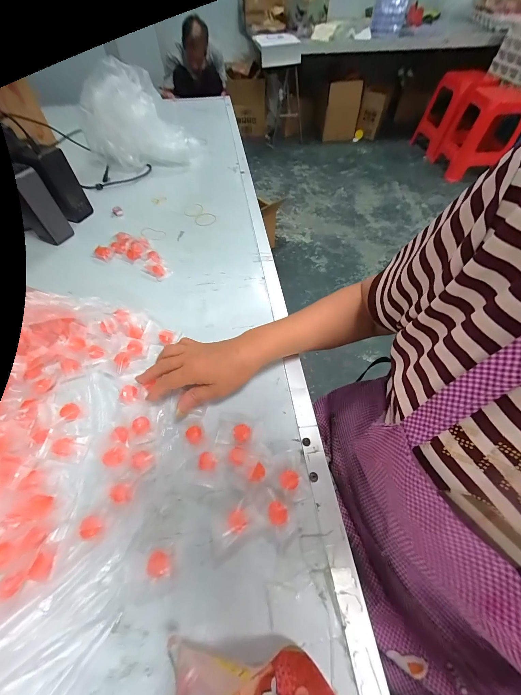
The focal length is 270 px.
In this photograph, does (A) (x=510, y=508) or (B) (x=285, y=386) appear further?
(B) (x=285, y=386)

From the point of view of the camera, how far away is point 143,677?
0.22m

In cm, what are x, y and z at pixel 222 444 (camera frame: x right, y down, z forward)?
(-4.6, 11.5, 31.6)

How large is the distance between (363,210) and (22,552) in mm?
2381

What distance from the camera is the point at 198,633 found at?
0.764 ft

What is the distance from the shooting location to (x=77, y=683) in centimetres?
21.3

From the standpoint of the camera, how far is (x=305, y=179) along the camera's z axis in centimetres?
240.2

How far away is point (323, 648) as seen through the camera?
22.7 centimetres

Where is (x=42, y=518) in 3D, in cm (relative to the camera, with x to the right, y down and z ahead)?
(-22.4, 17.6, 27.3)

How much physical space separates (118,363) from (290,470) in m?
0.27

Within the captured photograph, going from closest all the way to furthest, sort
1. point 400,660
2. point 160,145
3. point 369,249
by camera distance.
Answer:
point 400,660
point 160,145
point 369,249

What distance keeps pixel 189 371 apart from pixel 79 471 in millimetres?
169

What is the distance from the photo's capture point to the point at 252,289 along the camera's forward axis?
0.48m

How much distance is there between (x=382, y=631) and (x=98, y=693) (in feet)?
0.88

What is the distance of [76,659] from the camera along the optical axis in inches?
8.60

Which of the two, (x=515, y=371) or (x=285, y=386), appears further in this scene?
(x=285, y=386)

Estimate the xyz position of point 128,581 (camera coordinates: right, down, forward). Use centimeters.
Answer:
(-12.5, 22.1, 25.1)

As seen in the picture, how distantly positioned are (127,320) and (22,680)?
0.36m

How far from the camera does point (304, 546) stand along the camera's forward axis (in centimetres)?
26.8

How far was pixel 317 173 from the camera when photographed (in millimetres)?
2443

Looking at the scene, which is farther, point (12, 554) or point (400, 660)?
point (400, 660)

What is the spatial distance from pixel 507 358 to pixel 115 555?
366 mm

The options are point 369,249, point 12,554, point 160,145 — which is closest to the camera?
point 12,554
